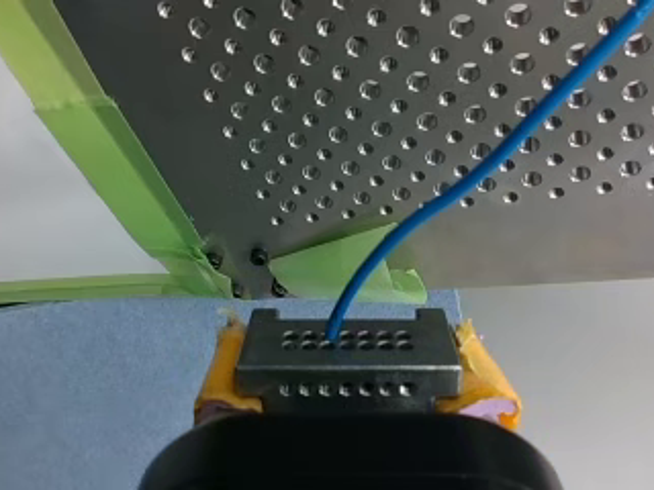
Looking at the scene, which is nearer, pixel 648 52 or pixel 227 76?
pixel 648 52

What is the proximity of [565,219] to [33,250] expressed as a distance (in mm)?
324

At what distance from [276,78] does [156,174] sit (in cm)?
9.6

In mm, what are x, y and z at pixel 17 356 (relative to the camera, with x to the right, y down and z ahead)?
(-245, 89, 492)

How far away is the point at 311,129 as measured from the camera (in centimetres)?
28.2

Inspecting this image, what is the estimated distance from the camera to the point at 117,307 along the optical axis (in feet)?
1.468

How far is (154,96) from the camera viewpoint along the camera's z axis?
28.3 centimetres

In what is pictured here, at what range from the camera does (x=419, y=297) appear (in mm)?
358

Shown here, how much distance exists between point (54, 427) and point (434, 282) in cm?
37.2

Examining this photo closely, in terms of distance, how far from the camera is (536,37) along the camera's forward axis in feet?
0.757

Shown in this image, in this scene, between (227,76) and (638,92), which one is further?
(227,76)

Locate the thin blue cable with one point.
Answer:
(471, 174)

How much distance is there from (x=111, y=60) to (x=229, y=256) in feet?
0.436

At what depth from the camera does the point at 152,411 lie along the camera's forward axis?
0.511 metres

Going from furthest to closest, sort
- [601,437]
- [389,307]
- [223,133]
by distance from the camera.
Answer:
[601,437]
[389,307]
[223,133]

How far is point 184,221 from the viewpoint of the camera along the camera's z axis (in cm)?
34.8

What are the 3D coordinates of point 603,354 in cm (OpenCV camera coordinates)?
(19.2, 7.6, 42.4)

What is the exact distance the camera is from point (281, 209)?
1.069ft
